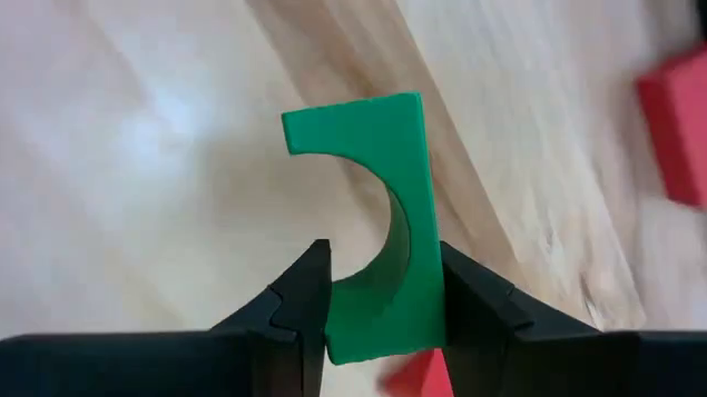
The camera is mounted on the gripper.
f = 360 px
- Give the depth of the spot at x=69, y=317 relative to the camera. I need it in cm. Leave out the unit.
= 14.4
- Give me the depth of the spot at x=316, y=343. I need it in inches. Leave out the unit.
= 3.1
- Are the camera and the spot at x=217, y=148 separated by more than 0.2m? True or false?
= False.
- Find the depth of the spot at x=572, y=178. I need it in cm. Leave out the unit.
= 15.4
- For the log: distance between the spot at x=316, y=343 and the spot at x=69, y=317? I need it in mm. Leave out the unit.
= 126
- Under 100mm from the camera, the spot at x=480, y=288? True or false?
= True.
